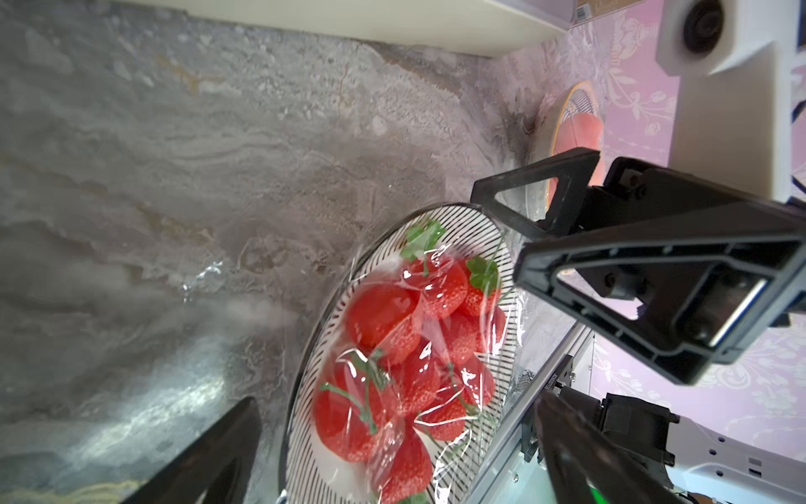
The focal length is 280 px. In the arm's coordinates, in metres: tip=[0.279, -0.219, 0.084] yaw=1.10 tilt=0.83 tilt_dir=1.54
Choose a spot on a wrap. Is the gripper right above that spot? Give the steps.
Wrap: pixel (429, 288)
Going straight down, the gripper lands at: (327, 354)
Error right in the picture: about 0.058 m
Error up in the picture: about 0.020 m
Picture right, in the arm's axes = (cos(yaw), sin(yaw)) = (cos(1.10), sin(1.10)) = (0.454, 0.891)
Picture up, in the arm's axes = (-sin(yaw), cos(yaw)) = (-0.891, 0.454)
Move = error right * picture right + error up * picture up = 0.058 * (0.454, 0.891) + 0.020 * (-0.891, 0.454) = (0.009, 0.061) m
Goal = tip + move = (0.279, -0.219) + (0.009, 0.061) = (0.288, -0.158) m
Distance to move = sqrt(0.009^2 + 0.061^2) = 0.062 m
Lined up (within 0.02 m)? 0.062 >= 0.02, so no
